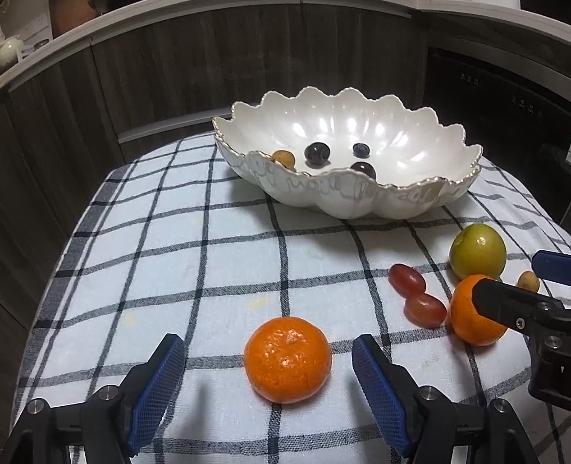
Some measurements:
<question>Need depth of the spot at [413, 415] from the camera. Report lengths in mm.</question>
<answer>~61 millimeters</answer>
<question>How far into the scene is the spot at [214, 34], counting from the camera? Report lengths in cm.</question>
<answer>~59.0 centimeters</answer>
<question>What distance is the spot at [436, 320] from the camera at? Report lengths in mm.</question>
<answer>~148 millimeters</answer>
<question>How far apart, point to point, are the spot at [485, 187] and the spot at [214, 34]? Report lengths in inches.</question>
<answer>~27.9 inches</answer>
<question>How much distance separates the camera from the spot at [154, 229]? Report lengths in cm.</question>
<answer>~23.7 centimeters</answer>
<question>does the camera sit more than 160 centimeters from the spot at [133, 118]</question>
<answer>No</answer>
